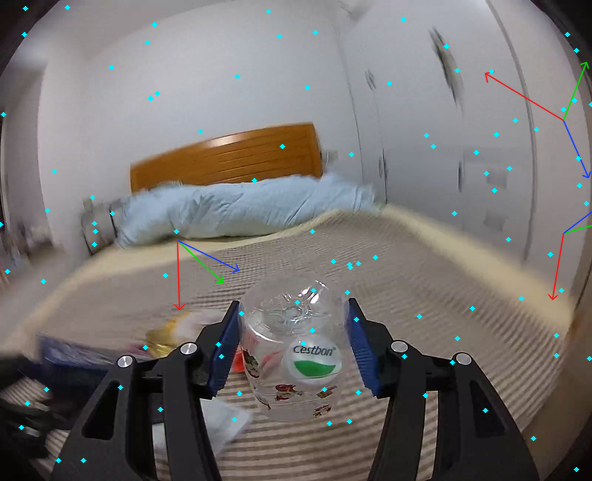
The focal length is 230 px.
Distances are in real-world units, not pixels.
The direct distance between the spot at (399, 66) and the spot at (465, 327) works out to 1.59 meters.
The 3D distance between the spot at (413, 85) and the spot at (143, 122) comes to 2.29 meters.
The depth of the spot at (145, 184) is 1.76 meters.
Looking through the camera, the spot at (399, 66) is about 1.06 meters away.
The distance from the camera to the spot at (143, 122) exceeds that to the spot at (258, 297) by 1.49 meters.
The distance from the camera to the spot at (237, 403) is 0.25 meters.
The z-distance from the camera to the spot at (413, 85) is 1.02 meters.
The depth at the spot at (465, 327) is 0.30 meters.
